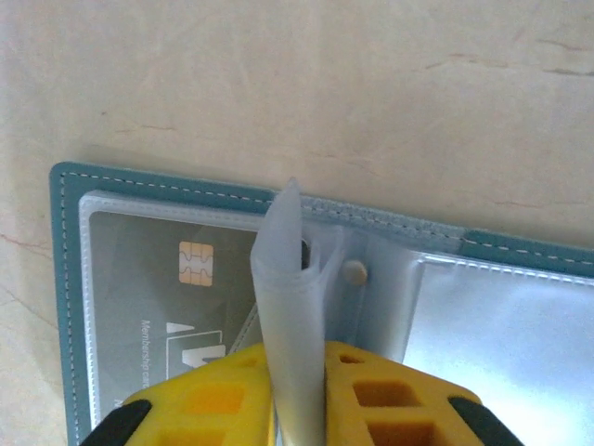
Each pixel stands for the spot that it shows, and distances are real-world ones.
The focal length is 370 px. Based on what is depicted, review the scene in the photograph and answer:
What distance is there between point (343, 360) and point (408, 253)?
0.028 m

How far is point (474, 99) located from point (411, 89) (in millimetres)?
13

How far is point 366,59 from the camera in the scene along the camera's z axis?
3.05 inches

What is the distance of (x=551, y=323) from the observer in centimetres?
8.3

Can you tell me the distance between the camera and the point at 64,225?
103mm

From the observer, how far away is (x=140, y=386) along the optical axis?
0.112 m

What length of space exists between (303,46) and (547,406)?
0.340 ft

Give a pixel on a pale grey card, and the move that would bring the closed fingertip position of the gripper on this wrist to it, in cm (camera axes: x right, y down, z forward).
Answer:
(167, 288), offset (-3.6, -1.8, 0.7)

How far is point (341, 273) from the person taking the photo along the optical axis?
0.089m

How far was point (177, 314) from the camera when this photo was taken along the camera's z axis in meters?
0.101

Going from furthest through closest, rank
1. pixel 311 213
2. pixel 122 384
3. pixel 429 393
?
pixel 122 384
pixel 311 213
pixel 429 393

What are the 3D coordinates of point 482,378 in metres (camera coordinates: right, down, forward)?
(0.047, 0.039, 0.090)

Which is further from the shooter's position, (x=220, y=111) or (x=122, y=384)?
(x=122, y=384)

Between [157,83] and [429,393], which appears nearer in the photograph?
[429,393]

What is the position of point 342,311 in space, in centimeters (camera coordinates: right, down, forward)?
(1.2, 2.2, 9.2)

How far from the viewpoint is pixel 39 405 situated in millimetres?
127

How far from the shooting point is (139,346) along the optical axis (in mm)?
107

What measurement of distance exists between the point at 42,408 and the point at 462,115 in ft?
0.527
